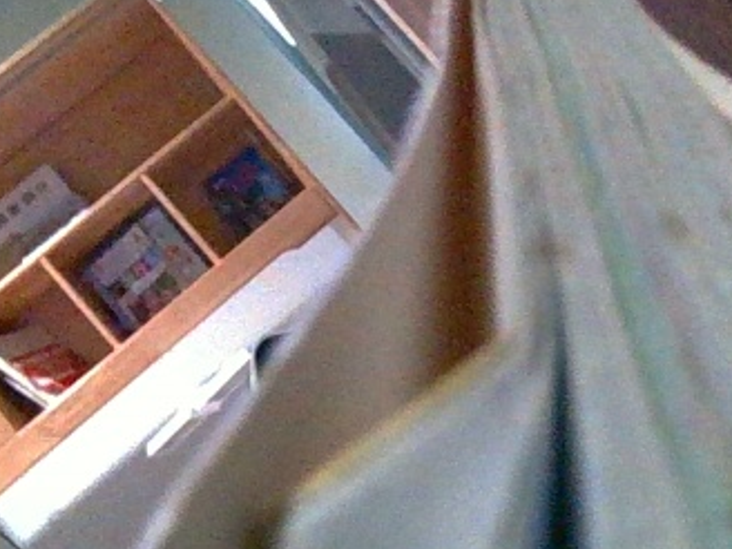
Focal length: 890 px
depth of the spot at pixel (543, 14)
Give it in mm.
75 mm
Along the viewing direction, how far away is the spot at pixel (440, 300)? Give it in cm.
7 cm
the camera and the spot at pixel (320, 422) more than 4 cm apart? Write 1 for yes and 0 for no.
1
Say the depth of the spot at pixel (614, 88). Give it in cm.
7 cm
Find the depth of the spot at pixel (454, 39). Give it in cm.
8 cm
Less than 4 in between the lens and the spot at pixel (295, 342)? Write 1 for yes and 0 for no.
1
